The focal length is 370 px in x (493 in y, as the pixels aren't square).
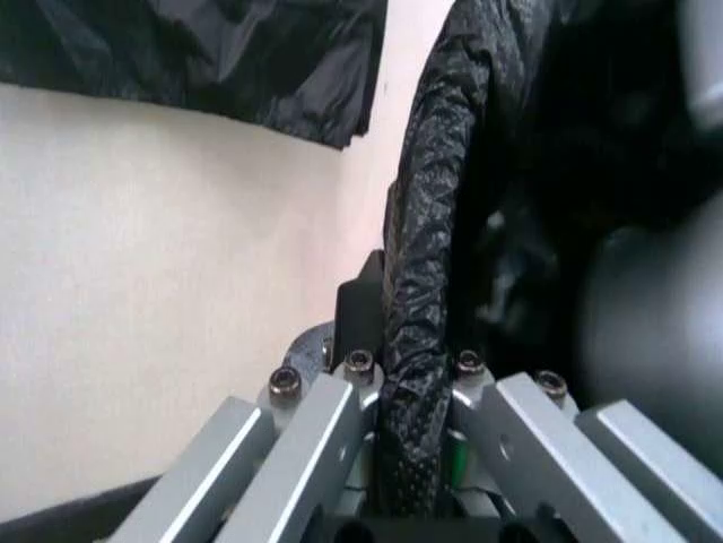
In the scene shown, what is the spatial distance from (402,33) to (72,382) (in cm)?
45.7

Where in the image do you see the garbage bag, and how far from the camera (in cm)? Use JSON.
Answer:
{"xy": [424, 226], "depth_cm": 9.7}

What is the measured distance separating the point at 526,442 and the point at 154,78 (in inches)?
14.05

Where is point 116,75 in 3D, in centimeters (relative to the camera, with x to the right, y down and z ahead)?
(-20.2, -12.4, 30.2)

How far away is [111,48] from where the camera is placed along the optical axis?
0.291m

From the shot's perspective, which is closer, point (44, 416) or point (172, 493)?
point (172, 493)

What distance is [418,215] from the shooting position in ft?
0.322

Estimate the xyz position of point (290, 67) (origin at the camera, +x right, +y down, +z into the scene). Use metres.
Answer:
(-0.061, -0.137, 0.323)

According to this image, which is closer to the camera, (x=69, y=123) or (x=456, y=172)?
(x=456, y=172)

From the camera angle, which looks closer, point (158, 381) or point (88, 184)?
point (88, 184)

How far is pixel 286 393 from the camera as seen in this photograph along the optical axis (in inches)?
3.54

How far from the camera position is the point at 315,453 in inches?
2.72

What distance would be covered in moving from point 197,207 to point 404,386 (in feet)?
1.153

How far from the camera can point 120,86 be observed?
0.307m

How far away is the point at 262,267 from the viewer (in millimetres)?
441

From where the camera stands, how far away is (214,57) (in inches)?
12.38

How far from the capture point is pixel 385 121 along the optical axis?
1.461 feet

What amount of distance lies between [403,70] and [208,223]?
260 mm
